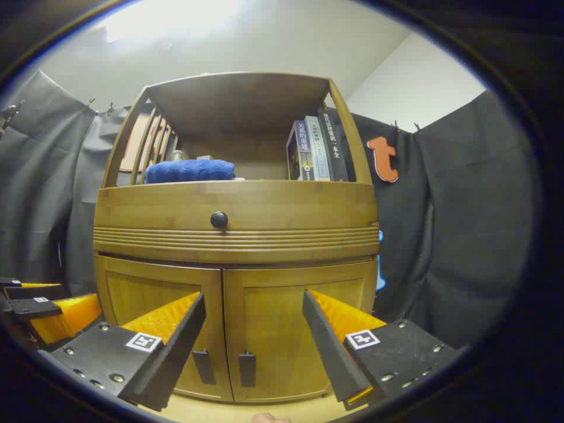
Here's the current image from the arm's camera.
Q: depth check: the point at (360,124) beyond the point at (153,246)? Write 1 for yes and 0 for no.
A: 1
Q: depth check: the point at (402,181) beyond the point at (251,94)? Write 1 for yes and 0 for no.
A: 1
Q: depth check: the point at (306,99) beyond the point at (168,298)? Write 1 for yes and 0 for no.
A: 1
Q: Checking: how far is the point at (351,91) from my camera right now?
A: approximately 192.2 cm
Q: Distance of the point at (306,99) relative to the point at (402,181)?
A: approximately 65.2 cm
